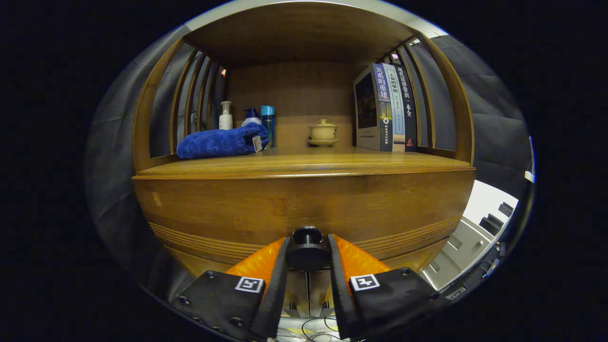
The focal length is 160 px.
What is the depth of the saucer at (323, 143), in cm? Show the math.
Physical span ≈ 7.5 cm
Opposite edges: (308, 142), (336, 142)
Apparent span = 336 − 308 = 28 px
Distance = focal length × physical span / apparent span = 160 × 7.5 / 28 = 42.9 cm
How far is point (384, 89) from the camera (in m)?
0.261
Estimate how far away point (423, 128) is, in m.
0.268
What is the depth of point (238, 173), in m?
0.140
